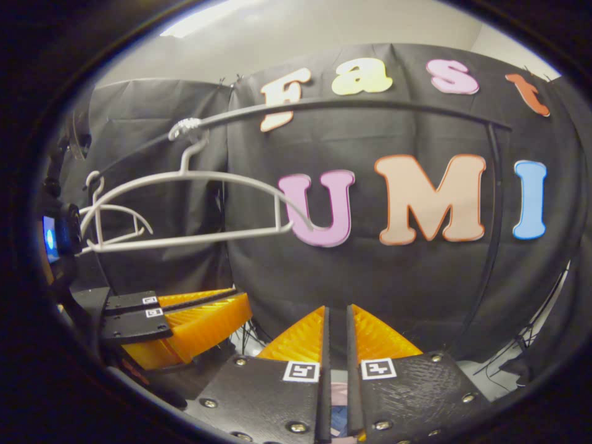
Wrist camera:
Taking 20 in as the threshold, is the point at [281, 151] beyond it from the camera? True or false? True
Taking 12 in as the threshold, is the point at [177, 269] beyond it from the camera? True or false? True
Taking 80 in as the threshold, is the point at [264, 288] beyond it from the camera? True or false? False
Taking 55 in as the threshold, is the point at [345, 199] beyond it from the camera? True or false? False
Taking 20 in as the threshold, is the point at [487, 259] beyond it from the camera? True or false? False
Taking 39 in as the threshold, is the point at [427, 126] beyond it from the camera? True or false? False
